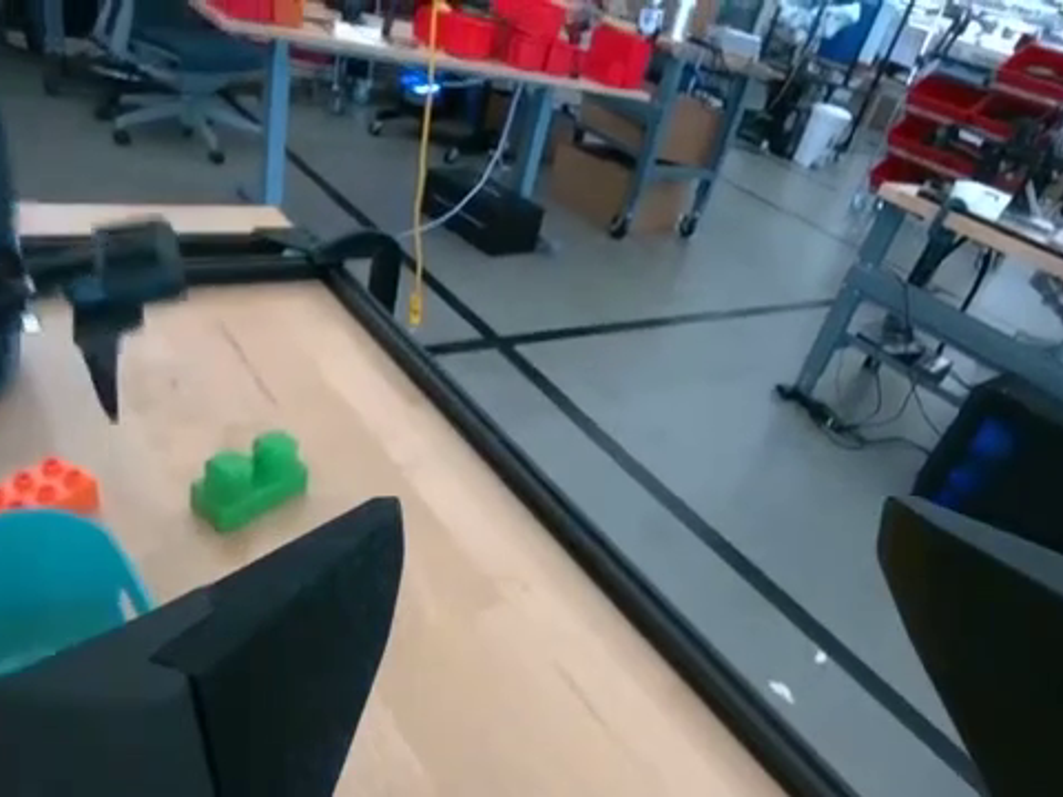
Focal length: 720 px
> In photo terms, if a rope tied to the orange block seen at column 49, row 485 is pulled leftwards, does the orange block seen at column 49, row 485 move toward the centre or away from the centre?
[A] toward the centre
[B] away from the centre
[B] away from the centre
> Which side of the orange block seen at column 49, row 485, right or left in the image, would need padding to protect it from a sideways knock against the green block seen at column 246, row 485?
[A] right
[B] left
[A] right
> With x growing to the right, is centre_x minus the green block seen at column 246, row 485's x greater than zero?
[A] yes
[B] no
[A] yes
